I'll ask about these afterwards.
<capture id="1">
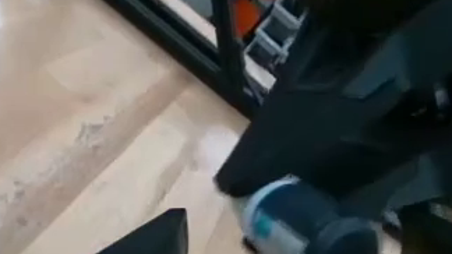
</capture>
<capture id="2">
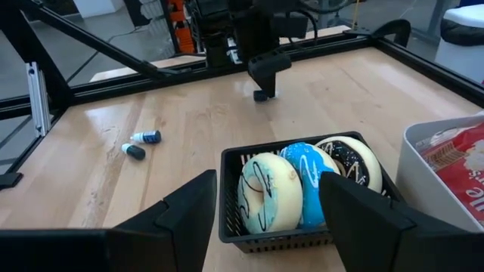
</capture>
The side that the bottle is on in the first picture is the right.
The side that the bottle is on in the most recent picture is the left.
